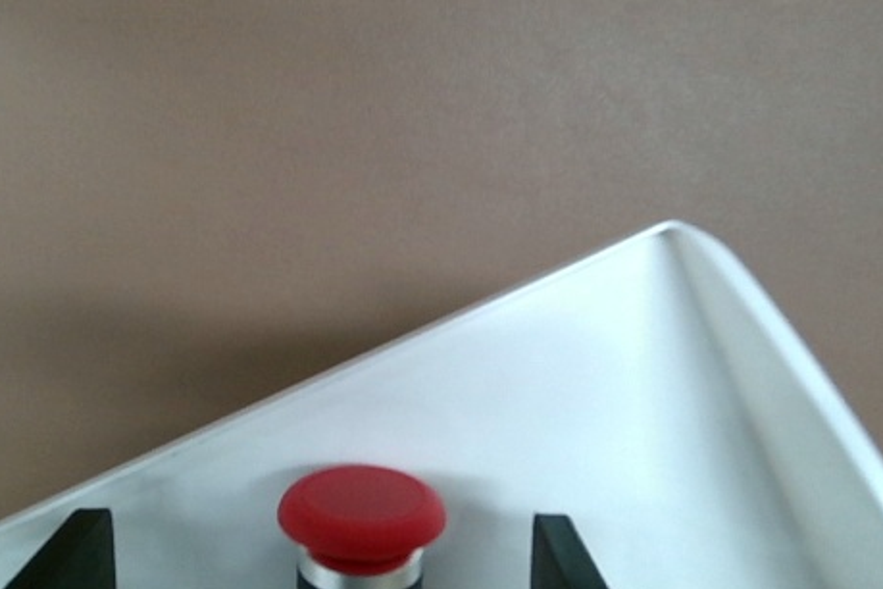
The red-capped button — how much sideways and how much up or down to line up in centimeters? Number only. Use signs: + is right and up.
[0.6, 0.2]
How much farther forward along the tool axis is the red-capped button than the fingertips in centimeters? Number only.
0.6
